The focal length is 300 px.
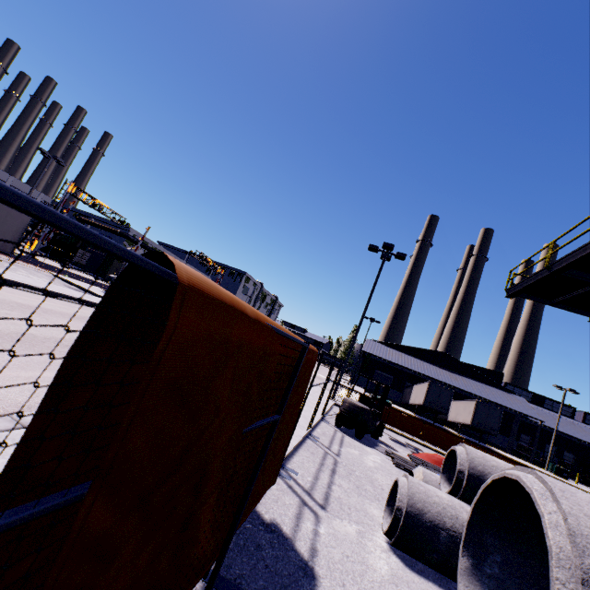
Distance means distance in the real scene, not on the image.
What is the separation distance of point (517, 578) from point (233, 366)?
16.2 ft

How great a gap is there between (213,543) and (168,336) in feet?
7.49

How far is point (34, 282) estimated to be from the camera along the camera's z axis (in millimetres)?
14891

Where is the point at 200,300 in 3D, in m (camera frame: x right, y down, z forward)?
(-0.28, 0.02, 0.88)

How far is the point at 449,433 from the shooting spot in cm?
1612

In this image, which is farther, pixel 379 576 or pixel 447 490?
pixel 447 490

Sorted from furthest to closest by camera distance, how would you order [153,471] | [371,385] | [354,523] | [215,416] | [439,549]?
[371,385] → [354,523] → [439,549] → [215,416] → [153,471]

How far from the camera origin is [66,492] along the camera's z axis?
79 centimetres

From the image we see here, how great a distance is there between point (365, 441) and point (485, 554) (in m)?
7.53

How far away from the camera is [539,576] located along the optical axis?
360 centimetres

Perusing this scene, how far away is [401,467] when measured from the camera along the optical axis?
906 centimetres

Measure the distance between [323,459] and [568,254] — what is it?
9.38m

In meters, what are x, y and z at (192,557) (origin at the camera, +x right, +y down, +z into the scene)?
(-0.62, 1.59, 1.78)

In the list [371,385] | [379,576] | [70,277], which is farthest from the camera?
[371,385]

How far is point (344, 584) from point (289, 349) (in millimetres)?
3014

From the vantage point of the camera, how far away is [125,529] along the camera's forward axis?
2.99 ft

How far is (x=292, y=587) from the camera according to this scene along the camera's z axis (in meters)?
2.96

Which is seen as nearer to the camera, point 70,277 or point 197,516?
point 197,516

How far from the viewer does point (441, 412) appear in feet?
105

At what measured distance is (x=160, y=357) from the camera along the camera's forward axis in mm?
766

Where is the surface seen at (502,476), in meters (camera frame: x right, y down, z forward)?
(2.46, 2.14, 3.49)

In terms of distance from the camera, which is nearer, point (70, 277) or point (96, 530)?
point (96, 530)

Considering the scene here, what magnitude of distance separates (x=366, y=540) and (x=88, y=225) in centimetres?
7034
